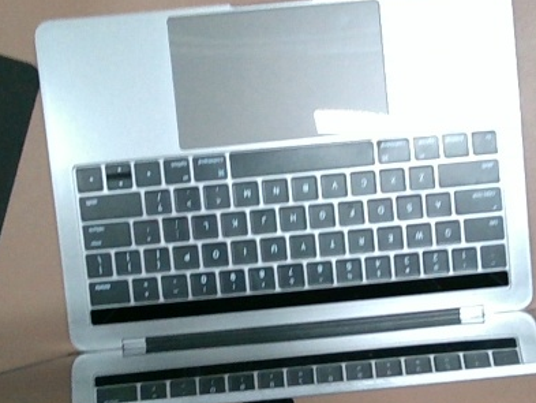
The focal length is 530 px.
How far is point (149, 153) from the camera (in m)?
0.336
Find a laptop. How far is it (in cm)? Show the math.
Position in the image: (289, 179)
Edge pixels: (57, 218), (524, 176)
Span in the image = √((524 - 57)² + (218 - 176)²) = 469 px
Actual span ≈ 30.2 cm
Distance = focal length × actual span / span in the image = 530 × 30.2 / 469 = 34.1 cm
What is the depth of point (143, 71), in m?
0.334
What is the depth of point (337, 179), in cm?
33.9
